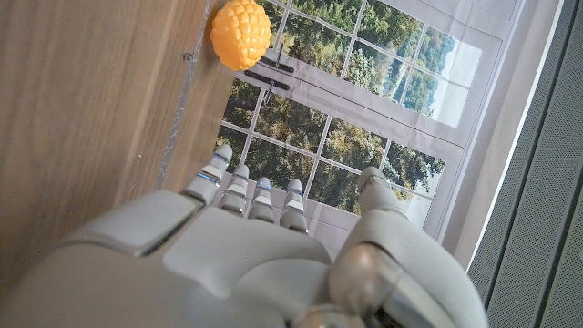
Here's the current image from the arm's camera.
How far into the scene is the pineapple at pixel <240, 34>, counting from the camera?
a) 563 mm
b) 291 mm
b

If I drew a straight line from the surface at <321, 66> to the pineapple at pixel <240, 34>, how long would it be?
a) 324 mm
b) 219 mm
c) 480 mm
a

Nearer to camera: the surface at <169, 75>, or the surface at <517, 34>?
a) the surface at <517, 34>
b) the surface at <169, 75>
b

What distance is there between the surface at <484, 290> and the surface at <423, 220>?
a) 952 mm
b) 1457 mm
a

